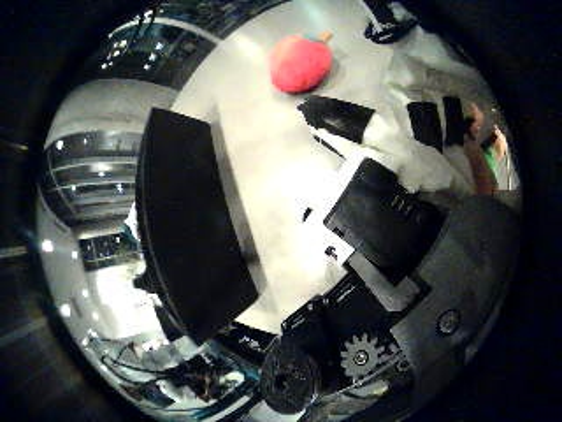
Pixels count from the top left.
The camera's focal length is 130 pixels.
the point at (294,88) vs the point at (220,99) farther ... the point at (220,99)
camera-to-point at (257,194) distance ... 0.199 m
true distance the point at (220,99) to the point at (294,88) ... 0.224 m
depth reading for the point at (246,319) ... 0.248 m
